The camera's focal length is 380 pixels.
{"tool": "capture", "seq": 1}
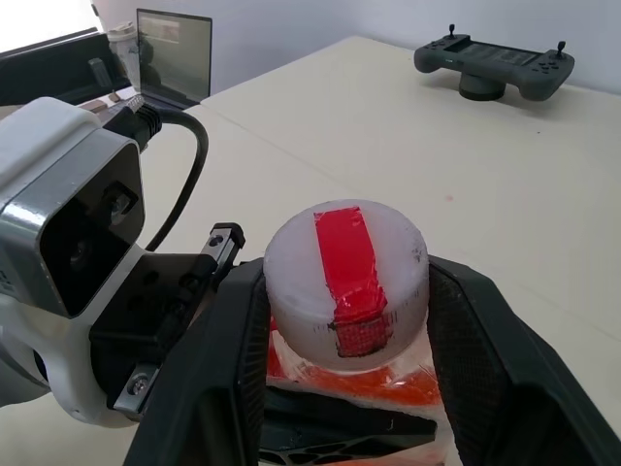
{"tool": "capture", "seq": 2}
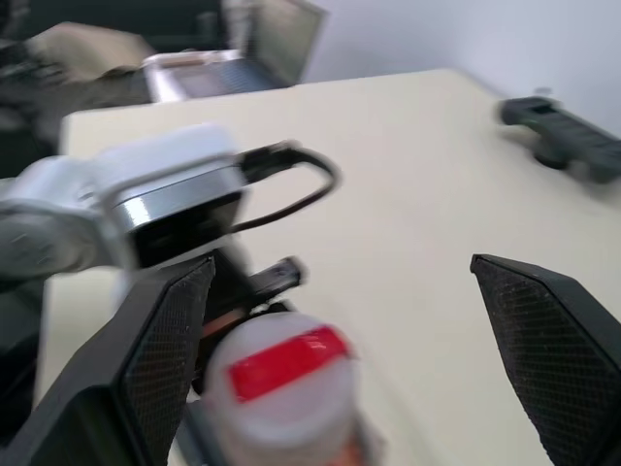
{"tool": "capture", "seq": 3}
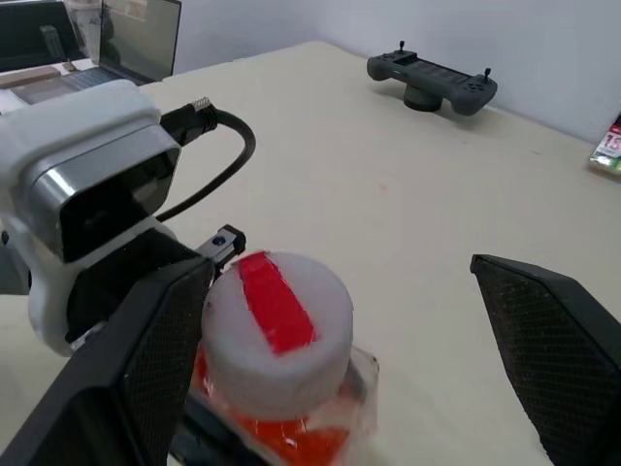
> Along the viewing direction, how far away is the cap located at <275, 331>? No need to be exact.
0.10 metres
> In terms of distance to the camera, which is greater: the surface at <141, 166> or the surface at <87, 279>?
the surface at <87, 279>
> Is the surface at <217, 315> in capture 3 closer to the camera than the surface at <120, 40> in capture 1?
yes
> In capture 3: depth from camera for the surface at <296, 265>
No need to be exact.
0.11 metres
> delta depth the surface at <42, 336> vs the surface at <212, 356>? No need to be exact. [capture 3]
0.04 metres
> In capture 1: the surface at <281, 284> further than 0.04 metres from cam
yes
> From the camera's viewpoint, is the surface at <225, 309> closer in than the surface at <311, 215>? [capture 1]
yes
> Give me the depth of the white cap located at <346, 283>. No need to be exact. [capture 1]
0.08 metres
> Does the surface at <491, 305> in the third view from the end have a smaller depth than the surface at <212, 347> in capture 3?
yes
